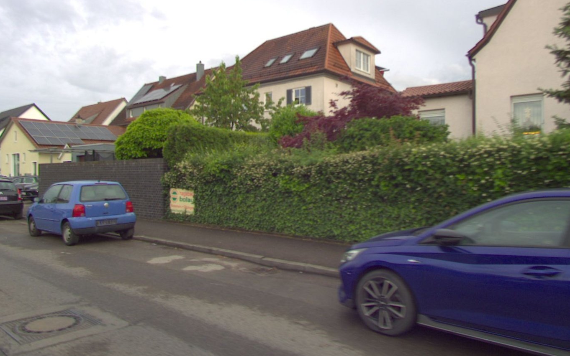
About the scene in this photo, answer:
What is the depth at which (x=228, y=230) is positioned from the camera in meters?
10.9

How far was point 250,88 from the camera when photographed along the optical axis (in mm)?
28717

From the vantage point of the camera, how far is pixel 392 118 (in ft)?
32.4

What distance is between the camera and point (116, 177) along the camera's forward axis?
14.5 metres

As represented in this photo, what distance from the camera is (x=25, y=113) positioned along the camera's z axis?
204 ft

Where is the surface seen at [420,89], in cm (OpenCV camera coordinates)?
(584, -373, 1804)

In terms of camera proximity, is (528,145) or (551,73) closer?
(528,145)

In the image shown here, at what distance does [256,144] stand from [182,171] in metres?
2.52

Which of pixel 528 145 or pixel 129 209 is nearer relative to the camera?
pixel 528 145

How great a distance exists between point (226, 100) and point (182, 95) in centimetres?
2261

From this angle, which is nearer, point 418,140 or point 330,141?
point 418,140

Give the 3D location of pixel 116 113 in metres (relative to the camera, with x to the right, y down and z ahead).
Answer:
(-23.06, -8.65, 56.46)

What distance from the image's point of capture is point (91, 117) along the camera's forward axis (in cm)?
5659

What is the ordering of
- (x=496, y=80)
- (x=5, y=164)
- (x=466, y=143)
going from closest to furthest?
(x=466, y=143) < (x=496, y=80) < (x=5, y=164)

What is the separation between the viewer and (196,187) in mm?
11709

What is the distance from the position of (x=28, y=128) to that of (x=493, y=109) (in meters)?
36.6

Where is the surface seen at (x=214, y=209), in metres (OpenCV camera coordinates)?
(-1.94, 0.85, 11.33)

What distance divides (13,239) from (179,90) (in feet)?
113

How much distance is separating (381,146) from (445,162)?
62.0 inches

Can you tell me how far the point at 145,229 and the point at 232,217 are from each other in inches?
112

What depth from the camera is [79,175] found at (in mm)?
16505

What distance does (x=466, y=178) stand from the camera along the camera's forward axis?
7.07 m

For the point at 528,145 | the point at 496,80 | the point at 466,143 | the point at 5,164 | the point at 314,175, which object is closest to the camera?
the point at 528,145
